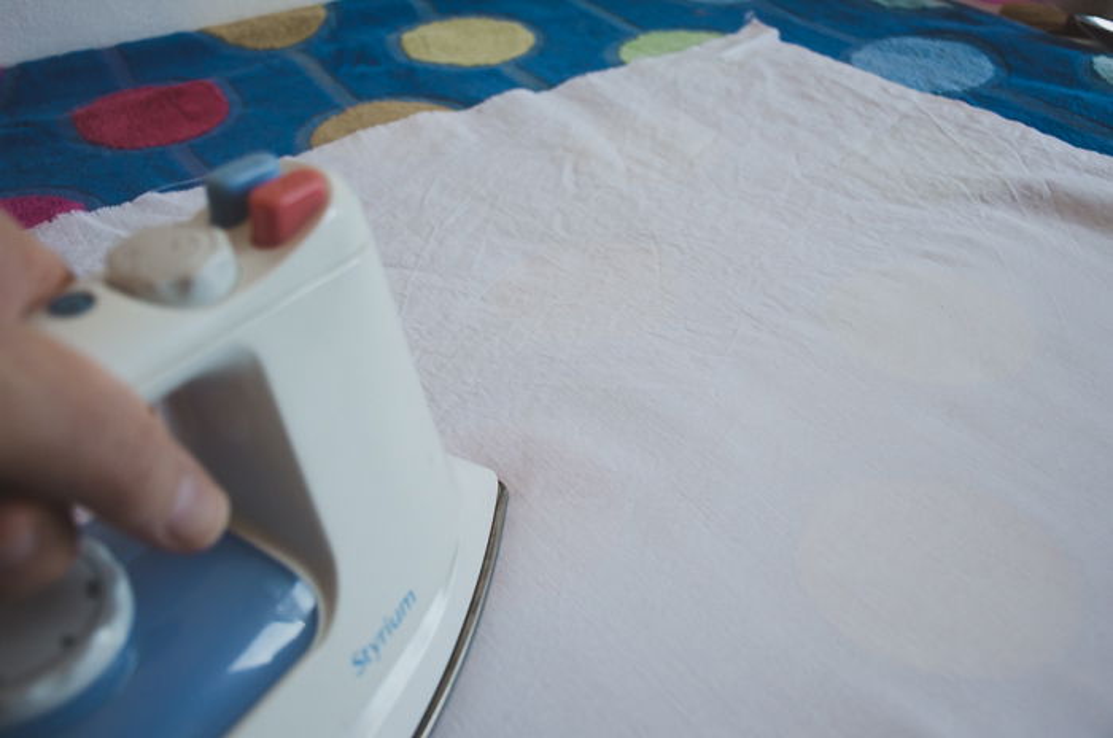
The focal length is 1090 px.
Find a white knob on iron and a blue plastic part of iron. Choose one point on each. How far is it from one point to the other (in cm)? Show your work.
White knob on iron: at (175, 264), depth ≈ 28.8 cm
Blue plastic part of iron: at (237, 186), depth ≈ 30.8 cm
Gap across the image ≈ 2.6 cm
Depth gap = 30.8 - 28.8 = 2.0 cm
Straight-line distance = √(gap across the image² + depth gap²) = √(2.6² + 2.0²) = 3.3 cm
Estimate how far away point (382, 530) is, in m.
0.34
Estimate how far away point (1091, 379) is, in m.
0.46
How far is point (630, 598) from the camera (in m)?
0.39
